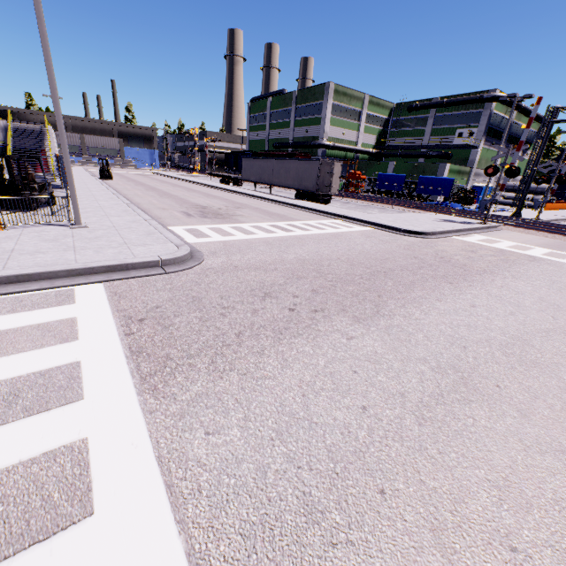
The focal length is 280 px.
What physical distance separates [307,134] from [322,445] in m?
51.6

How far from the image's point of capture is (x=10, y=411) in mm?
3066

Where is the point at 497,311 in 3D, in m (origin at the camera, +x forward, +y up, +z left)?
(6.58, -0.67, -4.98)

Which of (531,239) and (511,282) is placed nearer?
(511,282)

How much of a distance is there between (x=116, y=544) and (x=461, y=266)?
11.2 meters

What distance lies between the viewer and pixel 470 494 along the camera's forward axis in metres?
2.63

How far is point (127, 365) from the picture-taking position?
153 inches

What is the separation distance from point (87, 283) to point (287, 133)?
52.7 metres

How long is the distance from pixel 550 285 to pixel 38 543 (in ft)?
40.2

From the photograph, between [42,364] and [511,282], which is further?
[511,282]

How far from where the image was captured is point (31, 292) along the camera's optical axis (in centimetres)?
566

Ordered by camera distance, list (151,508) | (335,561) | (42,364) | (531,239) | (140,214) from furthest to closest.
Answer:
(531,239)
(140,214)
(42,364)
(151,508)
(335,561)

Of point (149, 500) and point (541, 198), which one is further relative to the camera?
point (541, 198)

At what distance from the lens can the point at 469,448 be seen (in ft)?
10.1

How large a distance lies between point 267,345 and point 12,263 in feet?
20.3

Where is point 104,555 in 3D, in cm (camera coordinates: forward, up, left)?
(203, -195, 128)

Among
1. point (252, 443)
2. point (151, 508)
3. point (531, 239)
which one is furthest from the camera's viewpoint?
point (531, 239)

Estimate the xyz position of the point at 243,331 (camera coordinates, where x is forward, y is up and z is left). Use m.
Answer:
(4.94, -0.84, 0.69)

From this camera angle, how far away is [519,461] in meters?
3.00

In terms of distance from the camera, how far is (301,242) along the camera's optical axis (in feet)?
37.4

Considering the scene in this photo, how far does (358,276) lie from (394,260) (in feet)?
8.82

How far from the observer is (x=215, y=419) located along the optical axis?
318cm

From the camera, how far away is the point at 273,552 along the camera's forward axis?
2119mm
